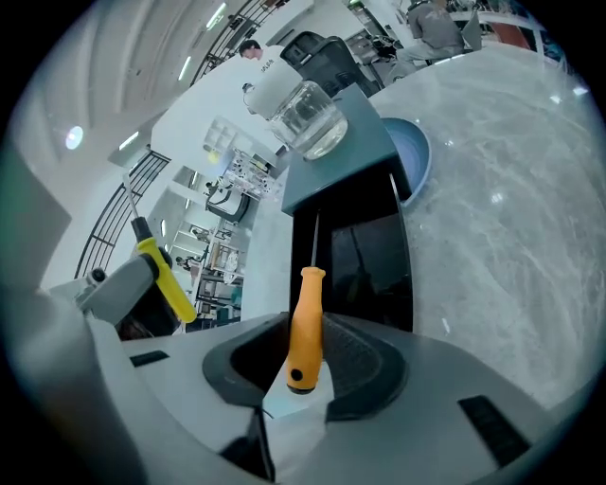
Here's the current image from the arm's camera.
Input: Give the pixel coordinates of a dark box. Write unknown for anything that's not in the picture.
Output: <368, 258>
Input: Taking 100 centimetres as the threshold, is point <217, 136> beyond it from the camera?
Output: Yep.
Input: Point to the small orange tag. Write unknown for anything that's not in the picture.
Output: unknown
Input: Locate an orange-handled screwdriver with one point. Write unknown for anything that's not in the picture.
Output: <305, 323>
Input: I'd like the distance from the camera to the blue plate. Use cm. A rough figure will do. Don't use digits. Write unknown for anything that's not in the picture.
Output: Fifteen centimetres.
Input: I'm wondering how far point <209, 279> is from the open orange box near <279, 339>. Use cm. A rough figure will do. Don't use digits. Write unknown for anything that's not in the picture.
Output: unknown
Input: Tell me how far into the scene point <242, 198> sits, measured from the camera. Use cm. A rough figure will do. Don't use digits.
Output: Three hundred fifty-three centimetres.
